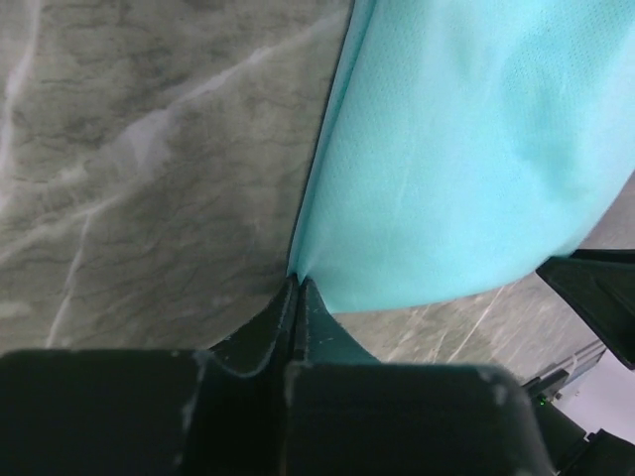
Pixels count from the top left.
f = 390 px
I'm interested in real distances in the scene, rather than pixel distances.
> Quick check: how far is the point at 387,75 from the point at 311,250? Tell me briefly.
2.6 inches or so.
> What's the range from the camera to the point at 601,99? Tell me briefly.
About 6.5 inches.
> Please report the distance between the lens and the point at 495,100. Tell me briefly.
The camera is 5.9 inches from the point at 495,100.
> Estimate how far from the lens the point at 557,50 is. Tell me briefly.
I'd estimate 5.9 inches.
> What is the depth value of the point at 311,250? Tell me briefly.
Approximately 5.7 inches.
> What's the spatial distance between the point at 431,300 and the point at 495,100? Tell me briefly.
3.8 inches or so.
